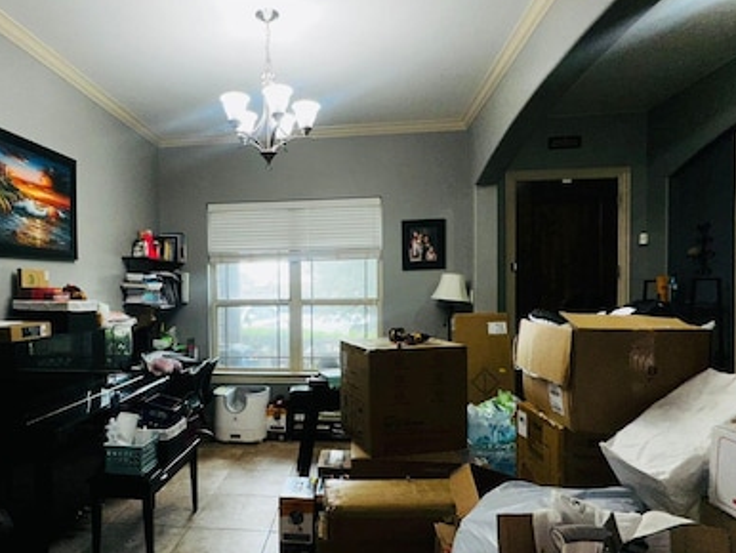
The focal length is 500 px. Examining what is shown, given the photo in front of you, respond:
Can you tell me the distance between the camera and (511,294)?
16.1 ft

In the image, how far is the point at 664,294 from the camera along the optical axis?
15.2ft

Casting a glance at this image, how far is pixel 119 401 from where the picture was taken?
2.63 meters

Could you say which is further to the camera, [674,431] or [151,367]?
[151,367]

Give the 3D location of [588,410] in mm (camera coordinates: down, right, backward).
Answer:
(487, 756, -1883)

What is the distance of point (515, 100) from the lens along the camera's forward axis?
336 centimetres

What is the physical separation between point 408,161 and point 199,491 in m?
3.38

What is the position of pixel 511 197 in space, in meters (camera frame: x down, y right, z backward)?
(-0.70, 1.25, -4.90)

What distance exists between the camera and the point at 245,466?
368 cm

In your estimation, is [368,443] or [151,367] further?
[151,367]

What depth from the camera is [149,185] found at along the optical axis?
178 inches

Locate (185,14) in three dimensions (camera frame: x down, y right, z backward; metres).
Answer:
(-1.41, -1.01, -2.67)

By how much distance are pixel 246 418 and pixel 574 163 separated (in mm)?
3734

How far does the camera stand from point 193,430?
9.29ft

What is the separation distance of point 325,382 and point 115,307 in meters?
1.84

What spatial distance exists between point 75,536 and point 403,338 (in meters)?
2.12

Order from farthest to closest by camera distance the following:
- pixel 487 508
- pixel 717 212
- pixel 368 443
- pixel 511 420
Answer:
pixel 717 212
pixel 511 420
pixel 368 443
pixel 487 508

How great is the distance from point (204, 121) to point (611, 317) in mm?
3553

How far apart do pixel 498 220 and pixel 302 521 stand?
129 inches

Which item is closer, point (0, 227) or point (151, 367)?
point (0, 227)

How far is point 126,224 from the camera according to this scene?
3.99m

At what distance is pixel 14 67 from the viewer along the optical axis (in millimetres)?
2618

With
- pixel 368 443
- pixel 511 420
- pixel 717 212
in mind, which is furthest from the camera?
pixel 717 212
